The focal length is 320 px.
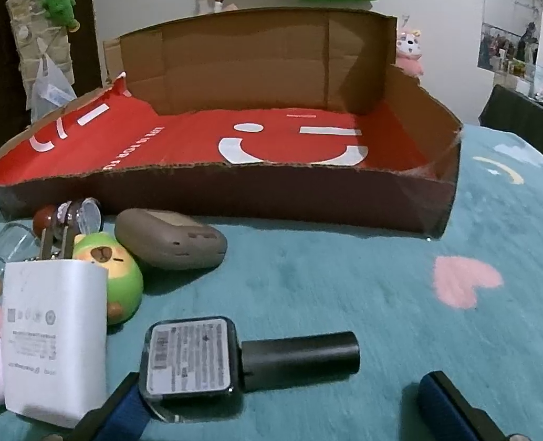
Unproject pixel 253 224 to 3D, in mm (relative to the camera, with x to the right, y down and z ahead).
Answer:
(-10, 3, 192)

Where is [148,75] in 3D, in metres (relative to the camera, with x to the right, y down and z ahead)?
(-0.170, -0.211, 0.400)

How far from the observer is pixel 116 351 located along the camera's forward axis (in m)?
0.12

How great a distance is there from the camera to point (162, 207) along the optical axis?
199mm

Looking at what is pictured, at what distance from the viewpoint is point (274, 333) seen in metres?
0.13

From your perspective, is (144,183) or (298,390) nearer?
(298,390)

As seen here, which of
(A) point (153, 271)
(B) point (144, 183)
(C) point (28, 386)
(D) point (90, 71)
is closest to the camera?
(C) point (28, 386)

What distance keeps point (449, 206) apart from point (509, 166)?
0.23 m

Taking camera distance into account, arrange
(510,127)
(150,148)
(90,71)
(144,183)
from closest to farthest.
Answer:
1. (144,183)
2. (150,148)
3. (510,127)
4. (90,71)

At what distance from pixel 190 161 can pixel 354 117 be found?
21.4cm

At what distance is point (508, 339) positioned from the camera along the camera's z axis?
11.4 cm

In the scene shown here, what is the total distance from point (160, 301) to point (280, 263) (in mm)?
63

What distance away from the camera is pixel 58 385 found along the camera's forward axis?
0.260 feet

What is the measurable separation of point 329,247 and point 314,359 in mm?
80

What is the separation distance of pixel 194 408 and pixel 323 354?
1.89 inches

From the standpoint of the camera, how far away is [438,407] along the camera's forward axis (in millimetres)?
79

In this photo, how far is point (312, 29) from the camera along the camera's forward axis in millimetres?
341

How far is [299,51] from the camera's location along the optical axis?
360mm

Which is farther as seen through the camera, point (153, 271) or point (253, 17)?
point (253, 17)

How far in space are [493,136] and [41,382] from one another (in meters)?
0.56

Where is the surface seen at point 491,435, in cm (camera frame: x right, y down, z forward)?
(5.7, 5.2, 5.4)

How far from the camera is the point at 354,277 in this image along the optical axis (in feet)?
0.50

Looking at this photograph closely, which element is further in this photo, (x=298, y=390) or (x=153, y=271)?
(x=153, y=271)
